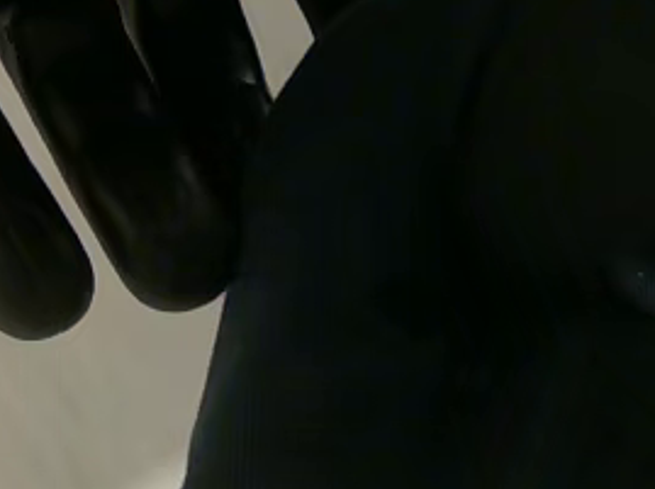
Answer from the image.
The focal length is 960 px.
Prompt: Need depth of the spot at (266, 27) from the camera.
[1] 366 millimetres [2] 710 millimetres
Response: [2]

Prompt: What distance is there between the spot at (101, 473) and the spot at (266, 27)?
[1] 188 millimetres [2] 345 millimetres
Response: [2]

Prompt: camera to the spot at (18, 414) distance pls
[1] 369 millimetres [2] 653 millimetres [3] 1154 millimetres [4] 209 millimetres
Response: [2]

